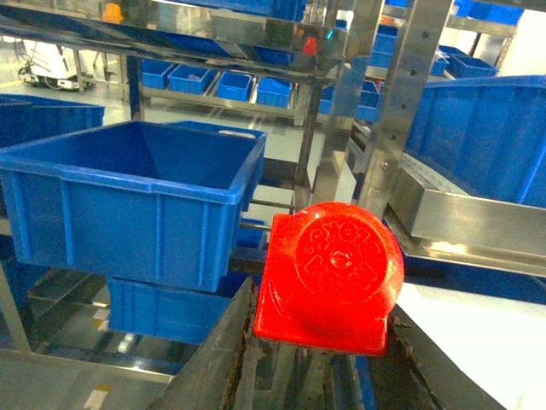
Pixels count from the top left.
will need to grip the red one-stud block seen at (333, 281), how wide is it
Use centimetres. 3.0 centimetres.
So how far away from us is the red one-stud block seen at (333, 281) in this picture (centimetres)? 7.2 centimetres.
